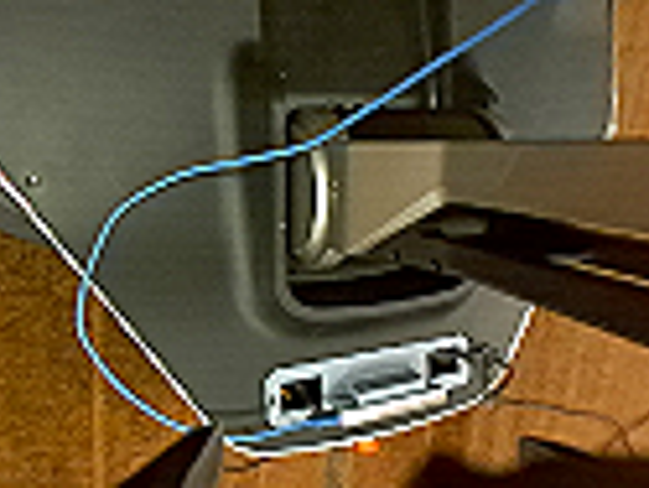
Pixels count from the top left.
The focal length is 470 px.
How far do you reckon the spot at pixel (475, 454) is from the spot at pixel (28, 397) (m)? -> ~0.885 m
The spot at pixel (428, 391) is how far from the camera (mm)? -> I'd estimate 437 mm.
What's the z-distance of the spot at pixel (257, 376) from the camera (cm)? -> Depth: 39.8 cm.
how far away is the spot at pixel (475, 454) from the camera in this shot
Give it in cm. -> Somewhere near 105.1 cm.
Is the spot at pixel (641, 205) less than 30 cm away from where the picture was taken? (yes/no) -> Yes
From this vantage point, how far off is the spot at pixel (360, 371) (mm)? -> Depth: 438 mm.
